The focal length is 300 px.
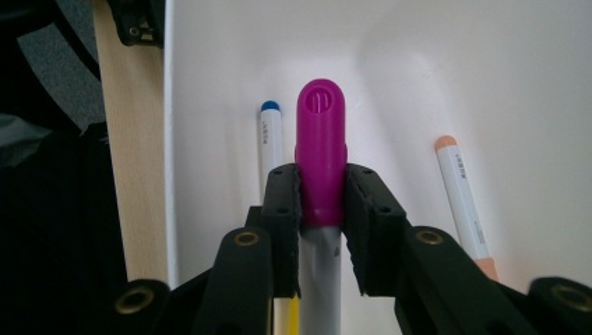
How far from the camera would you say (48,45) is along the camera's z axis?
2.996 feet

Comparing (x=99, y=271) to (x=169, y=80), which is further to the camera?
(x=99, y=271)

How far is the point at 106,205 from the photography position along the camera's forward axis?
0.29 metres

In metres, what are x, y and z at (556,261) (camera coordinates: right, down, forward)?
(0.153, 0.055, 0.175)

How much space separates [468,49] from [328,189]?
18.9 centimetres

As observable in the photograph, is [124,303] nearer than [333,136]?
Yes

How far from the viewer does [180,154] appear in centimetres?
8.5

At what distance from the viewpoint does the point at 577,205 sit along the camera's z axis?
158 millimetres

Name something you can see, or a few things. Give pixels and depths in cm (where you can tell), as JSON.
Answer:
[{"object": "blue cap", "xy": [270, 106], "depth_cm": 22.0}, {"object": "magenta cap", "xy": [321, 157], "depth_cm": 10.0}, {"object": "peach cap", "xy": [486, 267]}, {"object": "bin", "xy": [231, 63]}]

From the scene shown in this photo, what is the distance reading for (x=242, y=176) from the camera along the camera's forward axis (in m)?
0.20

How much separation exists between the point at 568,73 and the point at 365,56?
0.13m

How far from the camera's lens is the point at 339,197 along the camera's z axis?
9.9 cm

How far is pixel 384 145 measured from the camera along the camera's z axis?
23.1 centimetres

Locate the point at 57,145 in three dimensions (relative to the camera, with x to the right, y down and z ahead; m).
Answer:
(-0.238, -0.023, 0.302)

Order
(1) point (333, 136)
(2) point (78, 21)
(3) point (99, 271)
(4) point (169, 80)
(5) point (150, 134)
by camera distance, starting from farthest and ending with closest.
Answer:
(2) point (78, 21)
(3) point (99, 271)
(5) point (150, 134)
(1) point (333, 136)
(4) point (169, 80)

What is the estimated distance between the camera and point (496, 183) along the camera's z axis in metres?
0.21

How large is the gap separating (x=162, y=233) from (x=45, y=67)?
1005mm

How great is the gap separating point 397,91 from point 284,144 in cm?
10.2
